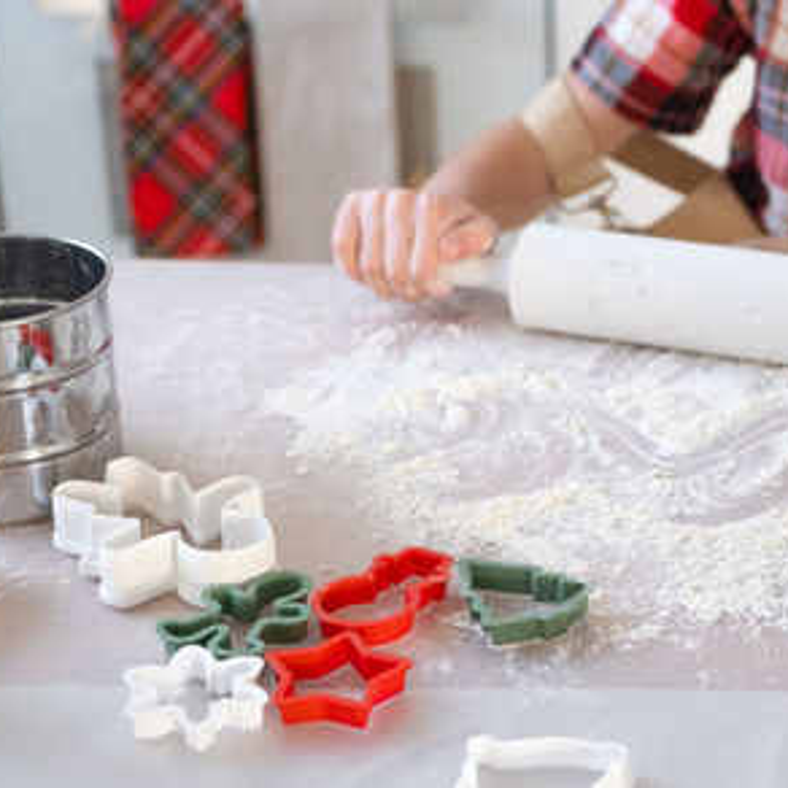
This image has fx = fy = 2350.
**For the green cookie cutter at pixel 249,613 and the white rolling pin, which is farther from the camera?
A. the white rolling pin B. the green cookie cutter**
A

